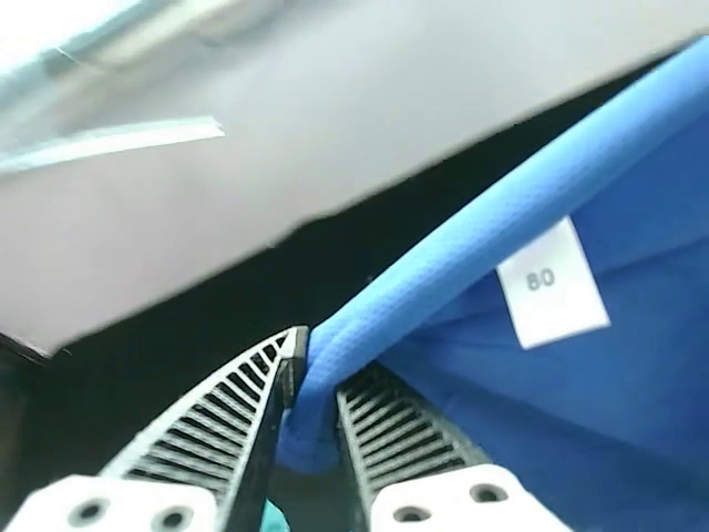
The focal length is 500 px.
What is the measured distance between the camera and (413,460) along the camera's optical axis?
88 millimetres

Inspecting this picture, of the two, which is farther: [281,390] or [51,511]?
[281,390]

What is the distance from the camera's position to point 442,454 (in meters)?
0.09

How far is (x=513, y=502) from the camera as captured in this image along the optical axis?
0.07m

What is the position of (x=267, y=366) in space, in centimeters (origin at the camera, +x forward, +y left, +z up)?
(11.6, 2.0, -2.4)

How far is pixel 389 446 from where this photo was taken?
9.2 cm

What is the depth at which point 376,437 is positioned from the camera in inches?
3.70

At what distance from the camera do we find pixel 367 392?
10.6 centimetres

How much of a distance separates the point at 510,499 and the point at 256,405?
0.05 m

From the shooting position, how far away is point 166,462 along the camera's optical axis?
3.32 inches

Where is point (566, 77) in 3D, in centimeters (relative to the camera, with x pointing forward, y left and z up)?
(54.2, -22.9, 20.2)

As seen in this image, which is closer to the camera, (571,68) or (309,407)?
(309,407)

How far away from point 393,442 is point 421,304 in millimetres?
29

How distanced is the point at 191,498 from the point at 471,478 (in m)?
0.04

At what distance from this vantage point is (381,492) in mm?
78

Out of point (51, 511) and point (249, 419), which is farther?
point (249, 419)

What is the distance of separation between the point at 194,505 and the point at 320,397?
4.4cm

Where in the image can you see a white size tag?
[551, 283]
